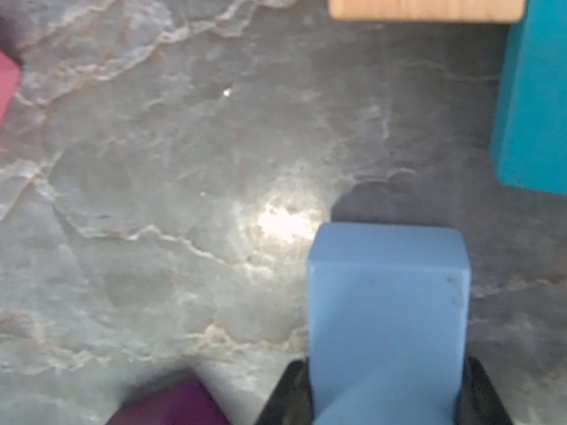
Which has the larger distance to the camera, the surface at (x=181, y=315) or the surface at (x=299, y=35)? surface at (x=181, y=315)
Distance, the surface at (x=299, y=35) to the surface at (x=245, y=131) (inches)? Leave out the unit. 0.9
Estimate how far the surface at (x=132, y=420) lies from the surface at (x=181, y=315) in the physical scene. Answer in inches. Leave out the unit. 1.1
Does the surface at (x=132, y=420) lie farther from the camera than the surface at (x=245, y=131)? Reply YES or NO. YES
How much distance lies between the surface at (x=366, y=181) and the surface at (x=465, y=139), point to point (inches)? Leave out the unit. 0.8
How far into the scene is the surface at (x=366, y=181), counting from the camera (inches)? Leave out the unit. 3.4
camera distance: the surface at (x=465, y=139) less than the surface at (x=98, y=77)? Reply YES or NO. YES
